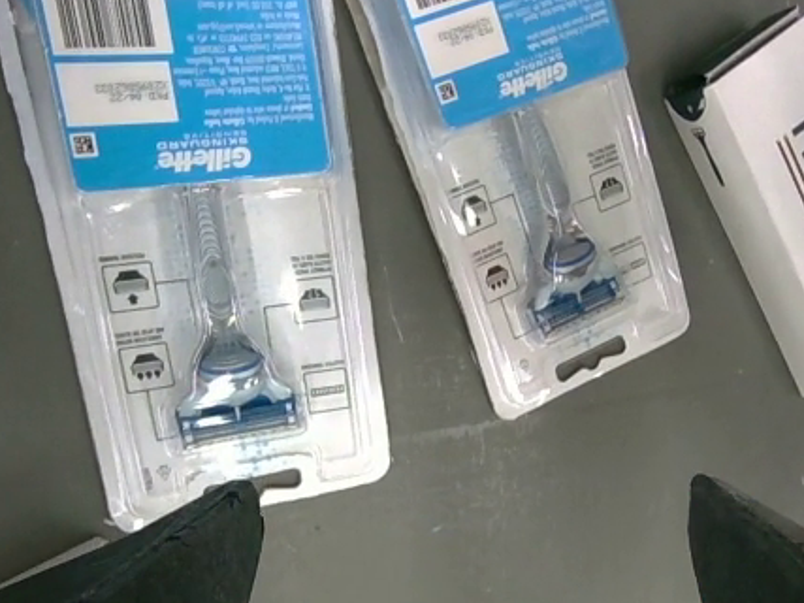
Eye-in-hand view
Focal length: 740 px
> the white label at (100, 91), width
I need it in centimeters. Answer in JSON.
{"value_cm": 1.8}
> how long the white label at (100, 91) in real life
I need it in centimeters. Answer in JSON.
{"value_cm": 3.2}
